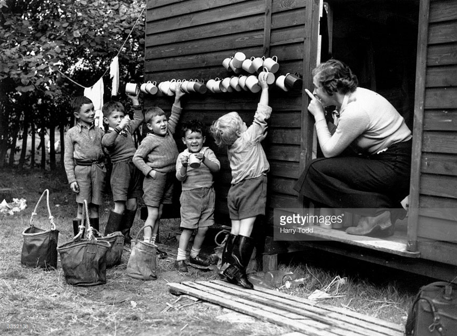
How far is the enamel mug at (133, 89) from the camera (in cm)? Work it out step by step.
Edge pixels: (125, 89), (139, 89)
True size ≈ 17.3 cm
Size in pixels = 139 - 125 = 14 px
Focal length ≈ 520 px
Distance = focal length · true size / size in pixels = 520 · 17.3 / 14 = 642.6 cm
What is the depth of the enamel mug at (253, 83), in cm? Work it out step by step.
Edge pixels: (249, 75), (256, 93)
True size ≈ 17.7 cm
Size in pixels = √((256 - 249)² + (93 - 75)²) = 19 px
Distance = focal length · true size / size in pixels = 520 · 17.7 / 19 = 484.4 cm
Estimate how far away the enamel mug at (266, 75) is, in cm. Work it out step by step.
Edge pixels: (259, 72), (273, 82)
True size ≈ 16.0 cm
Size in pixels = √((273 - 259)² + (82 - 72)²) = 17 px
Distance = focal length · true size / size in pixels = 520 · 16.0 / 17 = 489.4 cm
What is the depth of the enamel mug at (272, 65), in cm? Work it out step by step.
Edge pixels: (274, 55), (274, 73)
True size ≈ 16.5 cm
Size in pixels = 73 - 55 = 18 px
Distance = focal length · true size / size in pixels = 520 · 16.5 / 18 = 476.7 cm
